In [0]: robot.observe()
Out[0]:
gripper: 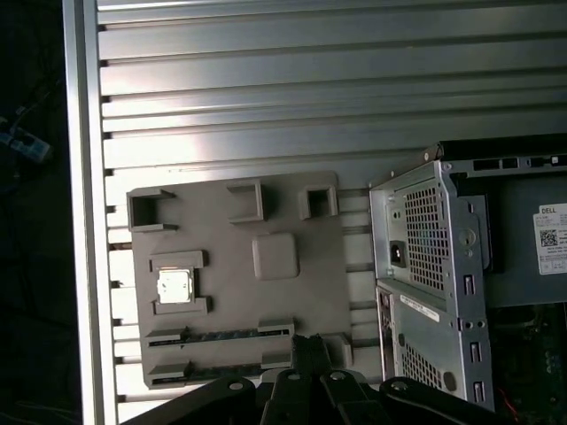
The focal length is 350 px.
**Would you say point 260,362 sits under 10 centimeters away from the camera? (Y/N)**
N

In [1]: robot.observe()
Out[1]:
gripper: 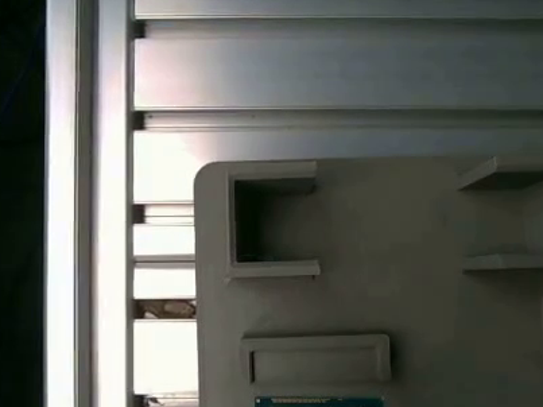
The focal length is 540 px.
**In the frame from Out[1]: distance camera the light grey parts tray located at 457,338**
approximately 21.0 centimeters

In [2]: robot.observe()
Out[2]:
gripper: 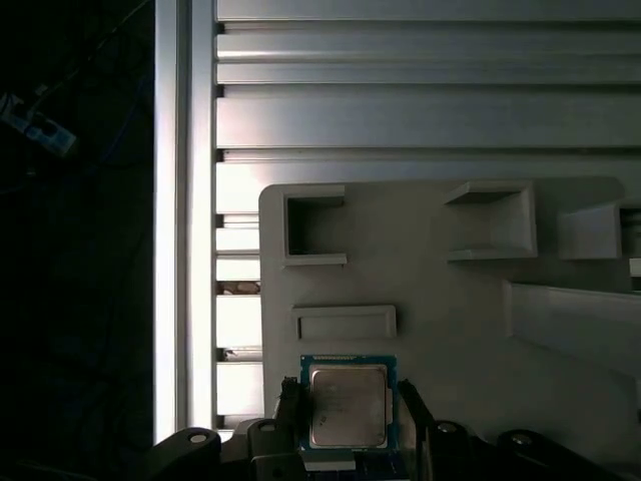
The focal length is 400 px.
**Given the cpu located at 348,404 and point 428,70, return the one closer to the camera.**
the cpu located at 348,404

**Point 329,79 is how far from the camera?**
approximately 24.2 centimeters

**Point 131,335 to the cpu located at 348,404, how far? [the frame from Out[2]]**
approximately 106.5 centimeters

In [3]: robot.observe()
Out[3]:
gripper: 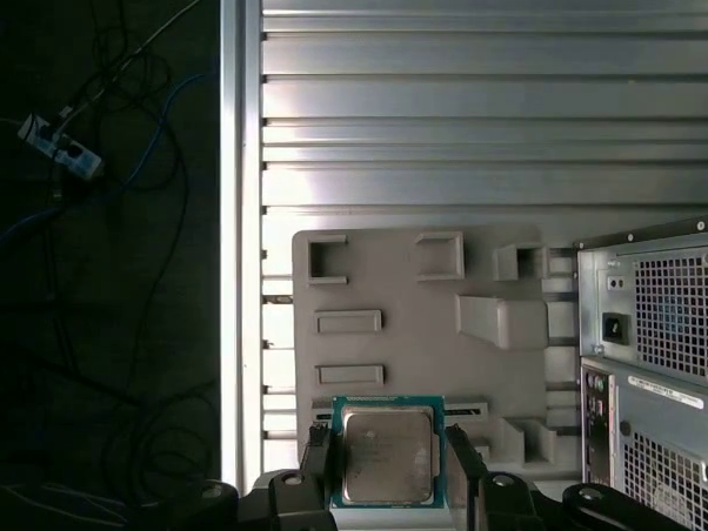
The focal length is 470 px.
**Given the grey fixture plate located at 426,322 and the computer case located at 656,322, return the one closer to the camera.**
the computer case

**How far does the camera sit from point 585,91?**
approximately 42.0 centimeters

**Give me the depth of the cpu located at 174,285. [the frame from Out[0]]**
approximately 35.0 centimeters

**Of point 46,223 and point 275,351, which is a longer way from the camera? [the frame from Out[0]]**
point 46,223

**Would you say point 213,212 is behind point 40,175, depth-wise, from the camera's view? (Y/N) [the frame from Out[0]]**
N

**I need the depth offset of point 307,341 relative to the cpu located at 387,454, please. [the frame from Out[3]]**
approximately 25.4 centimeters

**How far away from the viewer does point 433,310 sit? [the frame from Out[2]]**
approximately 22.9 centimeters

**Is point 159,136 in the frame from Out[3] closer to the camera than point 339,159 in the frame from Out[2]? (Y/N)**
N

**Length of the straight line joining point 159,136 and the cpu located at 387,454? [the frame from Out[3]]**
approximately 131.1 centimeters

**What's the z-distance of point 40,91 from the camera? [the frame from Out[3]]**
approximately 127.6 centimeters

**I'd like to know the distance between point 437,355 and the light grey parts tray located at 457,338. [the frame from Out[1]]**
approximately 1.0 centimeters

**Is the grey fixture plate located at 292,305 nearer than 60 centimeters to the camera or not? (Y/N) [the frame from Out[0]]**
Y

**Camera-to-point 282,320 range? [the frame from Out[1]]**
approximately 21.2 centimeters

